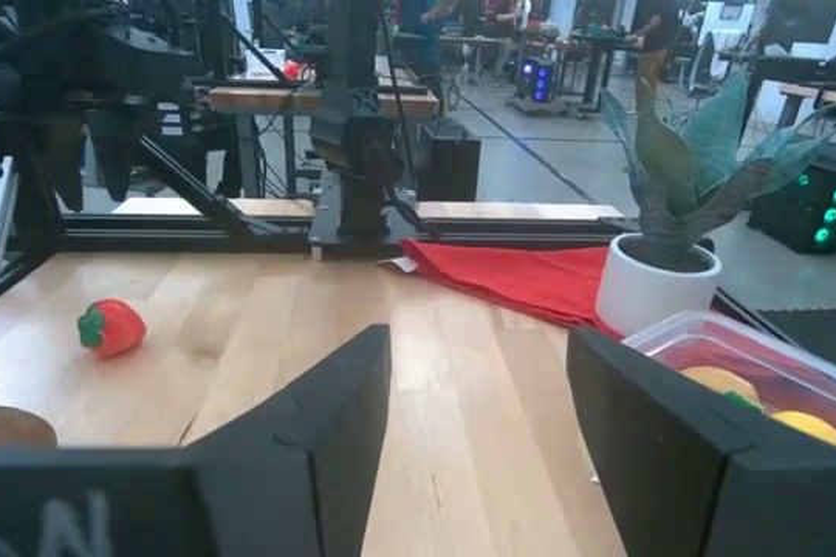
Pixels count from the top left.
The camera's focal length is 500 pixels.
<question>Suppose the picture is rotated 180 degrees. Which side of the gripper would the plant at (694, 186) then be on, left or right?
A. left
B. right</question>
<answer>A</answer>
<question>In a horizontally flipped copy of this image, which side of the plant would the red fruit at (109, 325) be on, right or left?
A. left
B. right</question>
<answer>B</answer>
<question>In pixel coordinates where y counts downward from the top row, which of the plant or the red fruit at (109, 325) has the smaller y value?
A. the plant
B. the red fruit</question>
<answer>A</answer>
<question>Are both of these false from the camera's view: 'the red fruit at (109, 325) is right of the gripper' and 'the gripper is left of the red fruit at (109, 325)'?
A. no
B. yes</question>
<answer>B</answer>
